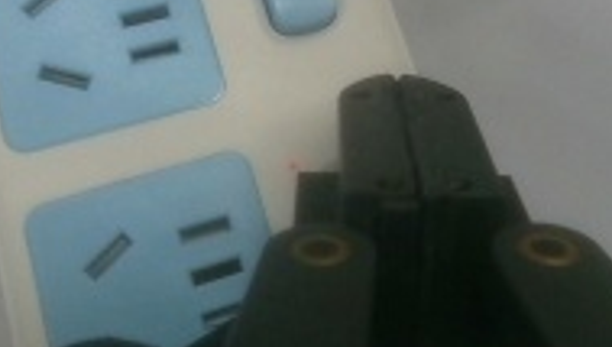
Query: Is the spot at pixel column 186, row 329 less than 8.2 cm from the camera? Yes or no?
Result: No
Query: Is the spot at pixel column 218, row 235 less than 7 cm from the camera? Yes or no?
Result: No
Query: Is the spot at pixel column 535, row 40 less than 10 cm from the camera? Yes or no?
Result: No
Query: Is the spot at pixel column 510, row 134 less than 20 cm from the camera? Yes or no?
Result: Yes
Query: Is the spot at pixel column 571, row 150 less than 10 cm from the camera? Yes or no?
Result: No
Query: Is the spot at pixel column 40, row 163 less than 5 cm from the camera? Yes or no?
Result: No
